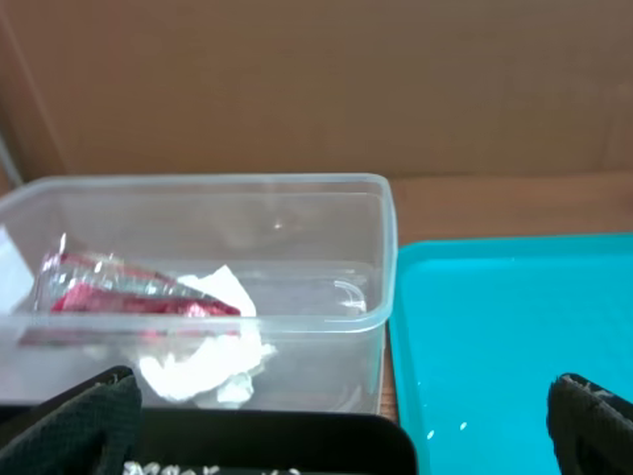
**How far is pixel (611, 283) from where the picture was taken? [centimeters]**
36.6 cm.

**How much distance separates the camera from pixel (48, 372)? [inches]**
9.8 in.

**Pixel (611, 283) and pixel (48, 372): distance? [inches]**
17.1 in.

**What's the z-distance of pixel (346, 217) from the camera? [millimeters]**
374 mm.

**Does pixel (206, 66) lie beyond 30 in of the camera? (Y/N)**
N.

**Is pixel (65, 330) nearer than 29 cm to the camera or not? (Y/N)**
Y.

